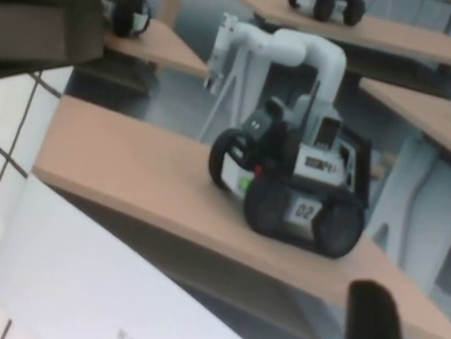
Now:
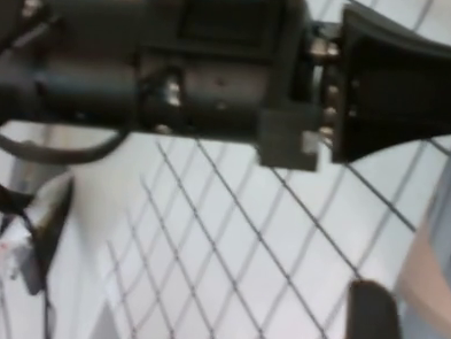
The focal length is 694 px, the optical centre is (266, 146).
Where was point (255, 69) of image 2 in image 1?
moved
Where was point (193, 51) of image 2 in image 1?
moved
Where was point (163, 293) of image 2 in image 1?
out of view
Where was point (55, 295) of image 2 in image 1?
out of view
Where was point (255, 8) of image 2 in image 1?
moved
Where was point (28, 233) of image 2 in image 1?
out of view
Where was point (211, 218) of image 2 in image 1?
out of view
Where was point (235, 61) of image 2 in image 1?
moved
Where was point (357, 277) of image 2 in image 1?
out of view
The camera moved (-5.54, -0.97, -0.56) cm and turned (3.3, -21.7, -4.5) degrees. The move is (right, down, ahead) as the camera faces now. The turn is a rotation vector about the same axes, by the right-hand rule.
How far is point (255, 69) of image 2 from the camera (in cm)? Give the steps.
In image 1: it moved, so can't triangulate
Depth by eye ≈ 24.4 cm
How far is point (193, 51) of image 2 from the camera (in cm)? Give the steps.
In image 1: it moved, so can't triangulate
Depth by eye ≈ 24.3 cm
